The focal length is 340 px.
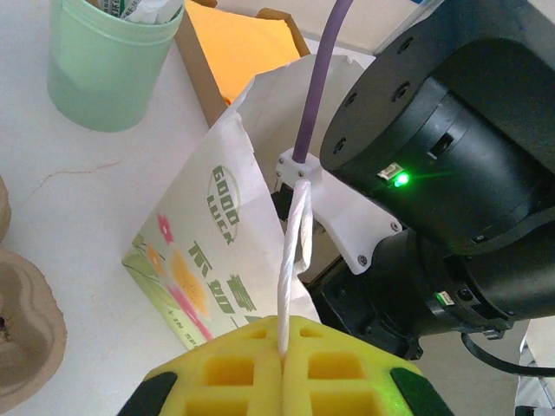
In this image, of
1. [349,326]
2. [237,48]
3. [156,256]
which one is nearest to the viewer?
[349,326]

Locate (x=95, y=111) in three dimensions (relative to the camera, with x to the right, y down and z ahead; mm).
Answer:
(-192, -102, 357)

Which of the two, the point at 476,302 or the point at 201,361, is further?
the point at 476,302

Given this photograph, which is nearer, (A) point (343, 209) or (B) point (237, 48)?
(A) point (343, 209)

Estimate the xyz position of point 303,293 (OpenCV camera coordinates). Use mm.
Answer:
(10, 35, 141)

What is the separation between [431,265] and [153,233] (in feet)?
0.608

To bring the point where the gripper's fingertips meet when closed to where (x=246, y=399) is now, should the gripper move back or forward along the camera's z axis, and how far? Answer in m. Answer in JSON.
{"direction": "back", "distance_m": 0.035}

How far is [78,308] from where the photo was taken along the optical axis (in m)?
0.308

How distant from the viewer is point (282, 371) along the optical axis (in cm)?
6.4

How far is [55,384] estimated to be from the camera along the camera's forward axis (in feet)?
0.915

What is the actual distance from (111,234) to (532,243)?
0.347 meters

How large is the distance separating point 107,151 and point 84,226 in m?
0.093

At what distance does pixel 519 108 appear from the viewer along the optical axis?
0.087 metres

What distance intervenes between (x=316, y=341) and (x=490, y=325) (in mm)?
115

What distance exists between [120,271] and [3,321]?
0.339ft

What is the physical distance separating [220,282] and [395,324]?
9.7cm

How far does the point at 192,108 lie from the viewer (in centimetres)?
46.8

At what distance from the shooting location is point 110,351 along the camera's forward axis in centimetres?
30.8

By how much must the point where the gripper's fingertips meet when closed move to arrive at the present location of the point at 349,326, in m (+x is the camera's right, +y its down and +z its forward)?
(0.035, 0.026, 0.080)

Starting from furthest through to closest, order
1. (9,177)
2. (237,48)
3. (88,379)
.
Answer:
(237,48), (9,177), (88,379)

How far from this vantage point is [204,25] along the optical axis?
0.466 meters

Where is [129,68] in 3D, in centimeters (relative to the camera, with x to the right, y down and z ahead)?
(-13.7, -12.8, 31.3)

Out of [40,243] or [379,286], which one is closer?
[379,286]

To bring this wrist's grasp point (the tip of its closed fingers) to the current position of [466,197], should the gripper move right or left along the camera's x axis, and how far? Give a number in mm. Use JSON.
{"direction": "right", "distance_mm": 56}

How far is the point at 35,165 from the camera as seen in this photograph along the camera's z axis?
0.336 meters

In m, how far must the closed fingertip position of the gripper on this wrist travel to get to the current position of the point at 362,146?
0.059

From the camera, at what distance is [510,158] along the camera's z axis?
0.322 feet
